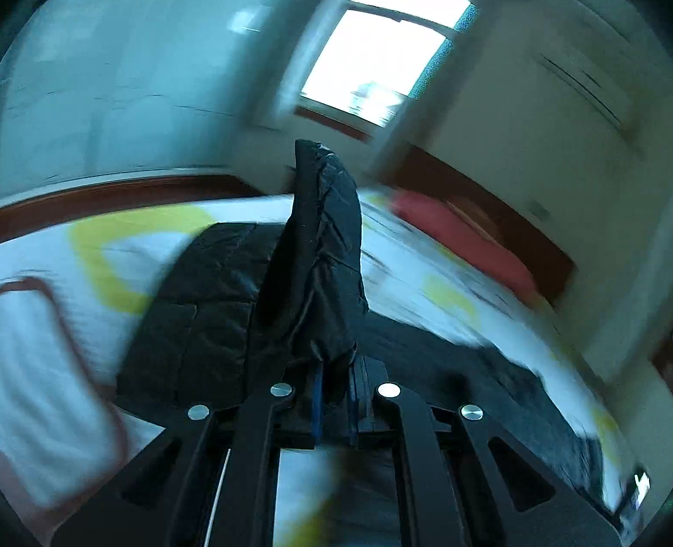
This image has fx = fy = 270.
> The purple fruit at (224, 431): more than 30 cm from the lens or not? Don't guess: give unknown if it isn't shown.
unknown
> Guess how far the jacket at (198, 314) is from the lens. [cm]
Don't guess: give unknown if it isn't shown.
22.8 cm
